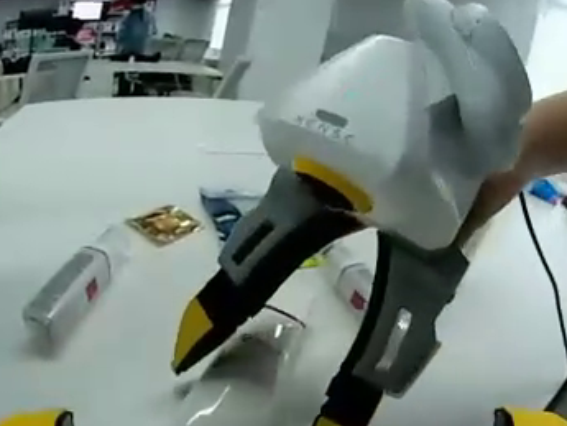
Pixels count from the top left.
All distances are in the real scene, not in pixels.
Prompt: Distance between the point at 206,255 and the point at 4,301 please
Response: Around 19.0 centimeters.

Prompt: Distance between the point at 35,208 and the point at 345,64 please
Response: Around 39.2 centimeters.

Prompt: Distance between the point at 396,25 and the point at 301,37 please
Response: Around 97.7 centimeters.

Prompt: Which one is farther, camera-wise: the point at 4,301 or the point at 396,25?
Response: The point at 396,25.

